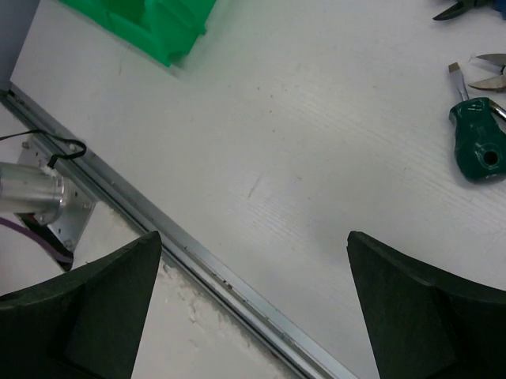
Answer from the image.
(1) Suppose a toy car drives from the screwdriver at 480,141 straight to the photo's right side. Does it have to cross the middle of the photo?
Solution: no
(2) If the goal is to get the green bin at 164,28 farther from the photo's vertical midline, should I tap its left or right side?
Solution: right
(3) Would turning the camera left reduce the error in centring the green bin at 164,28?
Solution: yes
